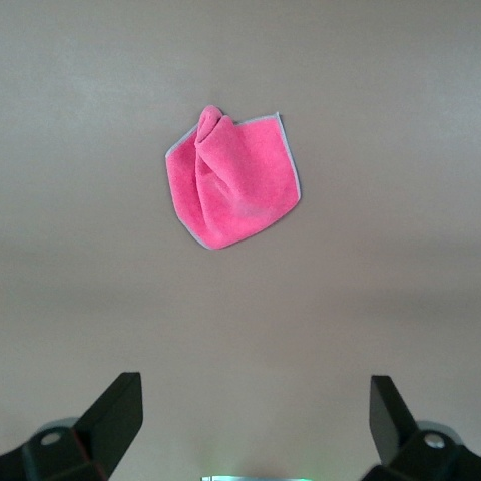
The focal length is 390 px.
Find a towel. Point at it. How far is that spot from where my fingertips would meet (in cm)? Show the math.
Where the fingertips would meet: pixel (259, 383), depth ≈ 16.4 cm
Towel: pixel (232, 175), depth ≈ 50.5 cm
Forward = object depth - fingertip depth = 50.5 - 16.4 = 34.1 cm
Right of the fingertips ≈ -5.7 cm
Down from the fingertips ≈ -14.6 cm
Total distance = √(forward² + right² + down²) = √(34.1² + (-5.7)² + (-14.6)²) = 37.5 cm
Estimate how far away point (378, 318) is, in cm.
60.8
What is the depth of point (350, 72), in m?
0.53
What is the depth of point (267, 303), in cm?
60.2
